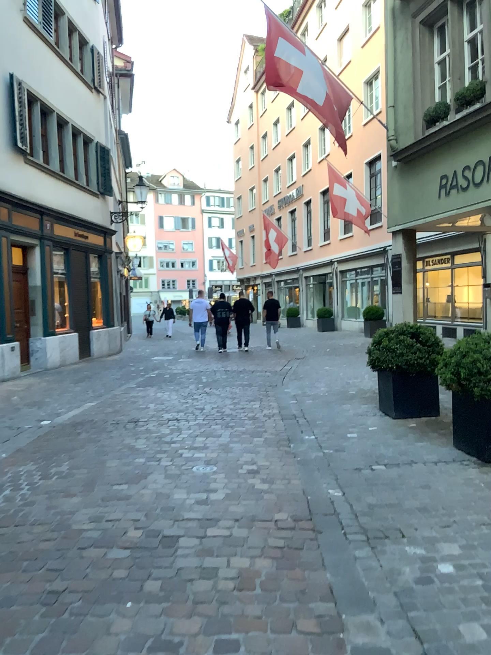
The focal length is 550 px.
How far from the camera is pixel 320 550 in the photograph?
9.32 feet

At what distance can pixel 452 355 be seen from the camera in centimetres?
444

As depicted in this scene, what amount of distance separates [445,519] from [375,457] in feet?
4.08

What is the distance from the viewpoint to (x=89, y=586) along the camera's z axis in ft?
8.00

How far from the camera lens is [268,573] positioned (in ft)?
8.47

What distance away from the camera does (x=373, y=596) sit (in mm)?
2398

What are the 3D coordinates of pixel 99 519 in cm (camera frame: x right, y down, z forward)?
(-85, 117, 321)

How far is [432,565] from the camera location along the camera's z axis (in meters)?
2.64

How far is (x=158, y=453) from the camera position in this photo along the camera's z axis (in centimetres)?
457

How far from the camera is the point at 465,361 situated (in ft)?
13.5

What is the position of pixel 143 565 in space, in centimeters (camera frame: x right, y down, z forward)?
(-49, 118, 263)

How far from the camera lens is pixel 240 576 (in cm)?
255

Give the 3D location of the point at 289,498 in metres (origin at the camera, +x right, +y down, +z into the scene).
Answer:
(0.29, 1.17, 3.56)

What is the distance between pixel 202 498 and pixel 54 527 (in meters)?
0.91
